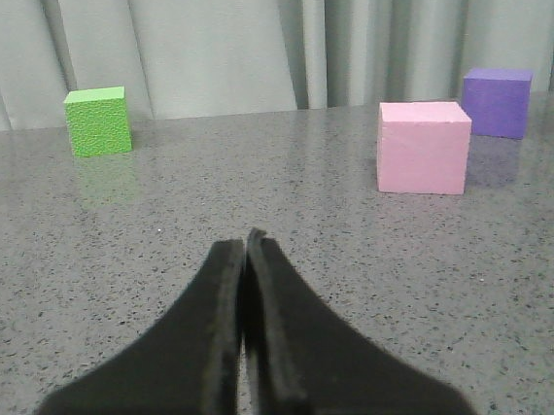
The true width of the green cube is 0.062 meters.
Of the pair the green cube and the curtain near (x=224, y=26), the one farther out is the curtain.
